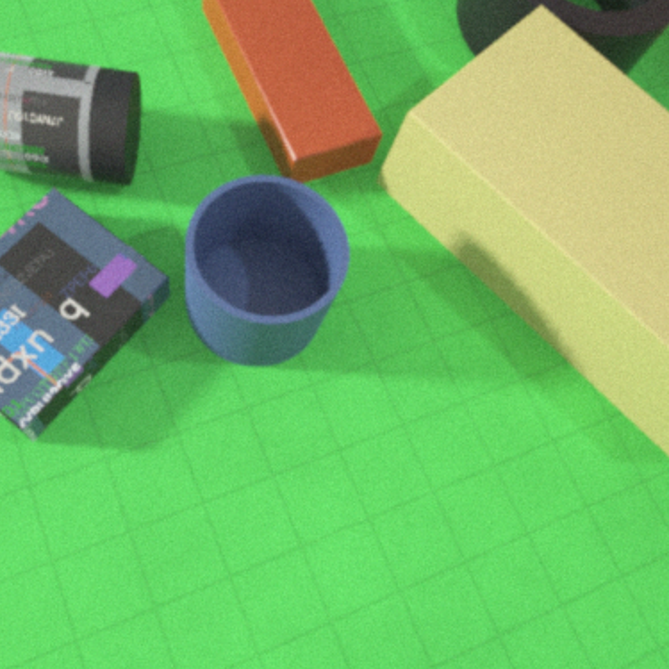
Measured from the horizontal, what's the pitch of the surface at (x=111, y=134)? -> Roughly 43°
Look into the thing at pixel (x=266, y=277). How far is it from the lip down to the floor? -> Roughly 1.9 in
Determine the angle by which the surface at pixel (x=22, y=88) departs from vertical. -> Roughly 80°
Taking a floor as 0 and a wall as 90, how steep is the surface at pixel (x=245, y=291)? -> Roughly 0°
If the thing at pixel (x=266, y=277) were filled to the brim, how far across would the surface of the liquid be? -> Roughly 2.2 in
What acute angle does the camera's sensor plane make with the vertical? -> Roughly 66°
